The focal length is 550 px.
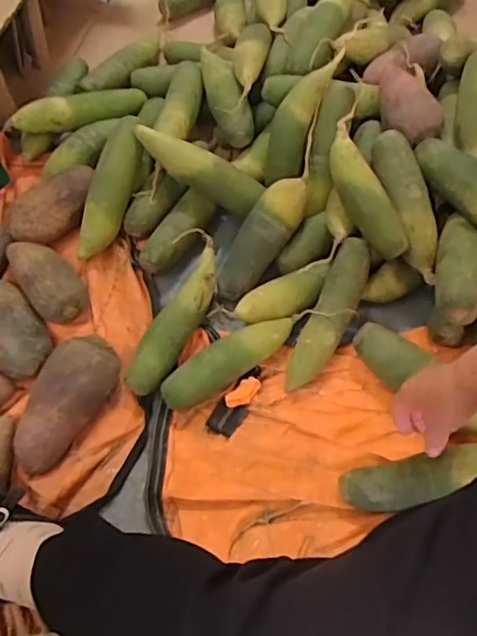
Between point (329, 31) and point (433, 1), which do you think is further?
point (433, 1)

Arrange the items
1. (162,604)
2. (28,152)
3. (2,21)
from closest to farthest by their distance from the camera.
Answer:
1. (162,604)
2. (2,21)
3. (28,152)

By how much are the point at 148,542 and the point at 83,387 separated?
0.28m

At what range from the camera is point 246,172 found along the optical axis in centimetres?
82.7

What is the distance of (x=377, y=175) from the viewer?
0.72 meters

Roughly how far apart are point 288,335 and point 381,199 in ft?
0.69

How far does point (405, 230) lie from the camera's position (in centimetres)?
70.8

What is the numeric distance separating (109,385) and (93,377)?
0.081 feet

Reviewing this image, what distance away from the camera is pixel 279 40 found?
91.9 centimetres

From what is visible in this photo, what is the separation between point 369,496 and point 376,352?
0.591 feet

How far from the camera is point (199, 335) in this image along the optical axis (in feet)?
2.42

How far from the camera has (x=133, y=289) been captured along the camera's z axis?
788mm

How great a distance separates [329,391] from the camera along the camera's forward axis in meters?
0.71

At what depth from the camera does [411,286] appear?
756 millimetres

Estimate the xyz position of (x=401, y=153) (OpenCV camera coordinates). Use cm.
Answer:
(21.5, -21.7, 73.2)

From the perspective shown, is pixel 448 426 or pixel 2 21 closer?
pixel 448 426

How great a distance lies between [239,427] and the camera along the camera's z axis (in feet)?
2.29

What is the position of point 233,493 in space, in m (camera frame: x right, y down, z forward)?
(-0.005, 0.202, 0.644)

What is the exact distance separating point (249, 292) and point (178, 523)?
297 mm

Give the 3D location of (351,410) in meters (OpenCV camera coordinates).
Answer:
(0.144, 0.117, 0.705)

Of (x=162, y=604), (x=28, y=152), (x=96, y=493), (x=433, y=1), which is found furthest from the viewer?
(x=433, y=1)

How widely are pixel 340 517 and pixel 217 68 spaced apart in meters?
0.68

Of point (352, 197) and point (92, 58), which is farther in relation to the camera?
point (92, 58)
